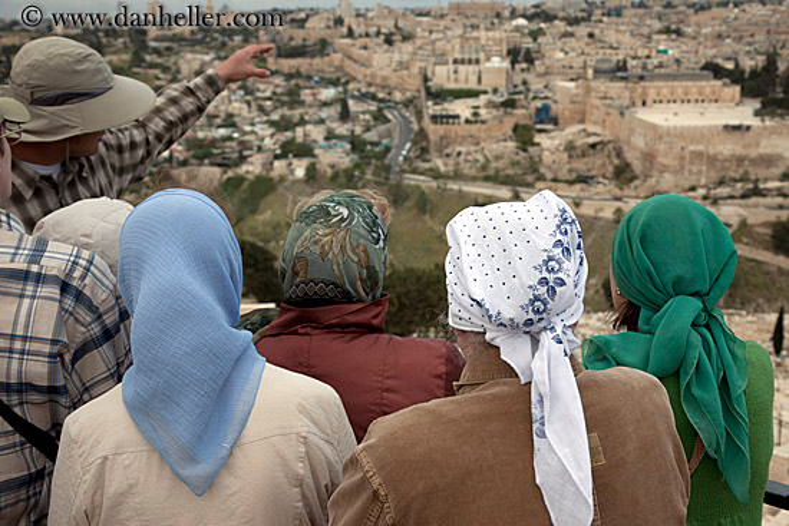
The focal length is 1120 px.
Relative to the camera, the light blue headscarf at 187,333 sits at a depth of 1.84 m.
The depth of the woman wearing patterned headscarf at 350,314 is 2.15 m.
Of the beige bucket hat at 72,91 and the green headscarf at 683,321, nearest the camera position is the green headscarf.
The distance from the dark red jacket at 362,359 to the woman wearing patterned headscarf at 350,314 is 0.09 m.
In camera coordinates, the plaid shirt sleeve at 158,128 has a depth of 3.18 m.
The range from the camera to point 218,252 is 1.93 m.
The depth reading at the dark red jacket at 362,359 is 2.13 m.
